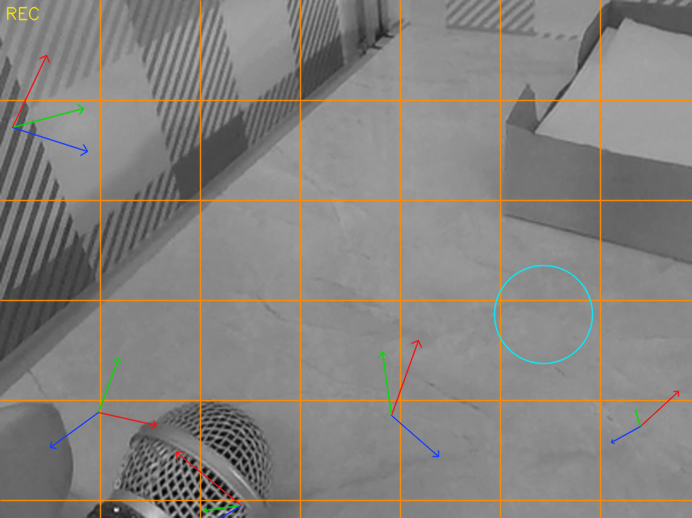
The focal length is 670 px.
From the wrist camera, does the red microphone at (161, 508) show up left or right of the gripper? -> left
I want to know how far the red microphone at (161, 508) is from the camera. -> 19.1 cm
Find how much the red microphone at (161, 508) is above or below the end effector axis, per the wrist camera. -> down by 9.5 cm
